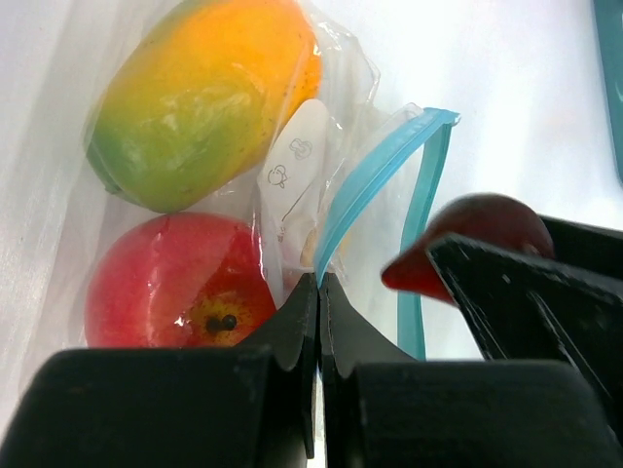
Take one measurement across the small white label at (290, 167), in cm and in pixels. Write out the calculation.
Real size ≈ 5.9 cm
Edge pixels: (281, 247), (298, 109)
Size in pixels = √((298 - 281)² + (247 - 109)²) = 139 px
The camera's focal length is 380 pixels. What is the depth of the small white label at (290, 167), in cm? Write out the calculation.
Distance from the camera = focal length × real size / size in pixels = 380 × 5.9 / 139 = 16.1 cm
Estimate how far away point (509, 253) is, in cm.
12.5
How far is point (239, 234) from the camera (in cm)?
15.0
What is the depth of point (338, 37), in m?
0.224
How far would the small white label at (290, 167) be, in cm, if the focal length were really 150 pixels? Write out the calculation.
Distance from the camera = focal length × real size / size in pixels = 150 × 5.9 / 139 = 6.4 cm
